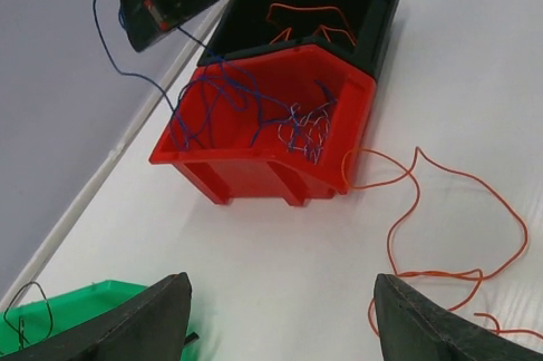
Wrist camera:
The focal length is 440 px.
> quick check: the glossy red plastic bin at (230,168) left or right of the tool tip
The glossy red plastic bin at (230,168) lies to the gripper's left.
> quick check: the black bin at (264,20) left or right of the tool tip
The black bin at (264,20) lies to the gripper's left.
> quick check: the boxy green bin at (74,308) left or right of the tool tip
The boxy green bin at (74,308) lies to the gripper's left.
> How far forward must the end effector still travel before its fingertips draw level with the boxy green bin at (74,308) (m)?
Measured along the approach axis, the fingertips are short of the boxy green bin at (74,308) by 0.100 metres.
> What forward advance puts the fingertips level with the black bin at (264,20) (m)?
The forward offset of the black bin at (264,20) from the gripper's fingertips along the tool axis is 0.420 metres.
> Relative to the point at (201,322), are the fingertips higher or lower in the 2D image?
In the 2D image, the fingertips appear higher than the point at (201,322).
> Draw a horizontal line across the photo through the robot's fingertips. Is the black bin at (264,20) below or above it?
In the photo, the black bin at (264,20) is above the robot's fingertips.
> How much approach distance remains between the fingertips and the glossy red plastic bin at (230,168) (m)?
The along-axis distance from the fingertips to the glossy red plastic bin at (230,168) works out to 0.208 metres.
